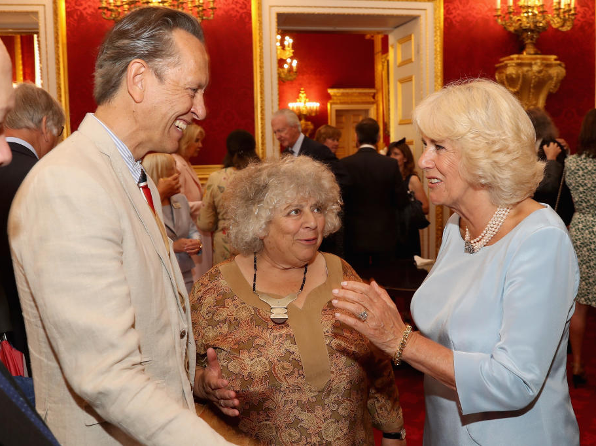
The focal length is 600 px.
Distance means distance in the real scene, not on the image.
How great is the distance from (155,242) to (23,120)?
1.86m

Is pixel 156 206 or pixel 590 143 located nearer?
pixel 156 206

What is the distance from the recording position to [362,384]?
79.2 inches

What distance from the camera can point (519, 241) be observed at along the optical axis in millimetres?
1549

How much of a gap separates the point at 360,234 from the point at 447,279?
344 cm

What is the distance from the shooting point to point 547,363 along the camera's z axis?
4.88 ft

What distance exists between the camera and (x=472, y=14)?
7364mm

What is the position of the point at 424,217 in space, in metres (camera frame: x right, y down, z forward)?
(1.16, -0.05, 5.46)

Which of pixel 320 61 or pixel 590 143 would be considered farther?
pixel 320 61

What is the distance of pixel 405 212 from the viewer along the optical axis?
17.8ft

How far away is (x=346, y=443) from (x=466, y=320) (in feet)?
2.07

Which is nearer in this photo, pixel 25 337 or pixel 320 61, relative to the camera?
pixel 25 337

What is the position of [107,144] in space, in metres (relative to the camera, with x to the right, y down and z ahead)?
(-0.41, -0.17, 1.28)

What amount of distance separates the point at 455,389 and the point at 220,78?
5880 mm

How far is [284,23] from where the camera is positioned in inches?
292

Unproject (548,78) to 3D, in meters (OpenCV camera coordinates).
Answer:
(3.08, -1.78, 7.33)

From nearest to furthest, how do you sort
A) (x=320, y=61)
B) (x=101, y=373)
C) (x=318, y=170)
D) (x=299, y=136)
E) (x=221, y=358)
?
(x=101, y=373) < (x=221, y=358) < (x=318, y=170) < (x=299, y=136) < (x=320, y=61)

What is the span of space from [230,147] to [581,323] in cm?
306

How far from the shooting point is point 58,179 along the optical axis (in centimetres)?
109

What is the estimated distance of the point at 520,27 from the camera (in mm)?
7241

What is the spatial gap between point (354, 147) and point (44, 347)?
14.5m

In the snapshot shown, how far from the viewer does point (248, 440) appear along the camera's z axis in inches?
76.7

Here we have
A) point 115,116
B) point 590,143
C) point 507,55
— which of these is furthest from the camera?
point 507,55
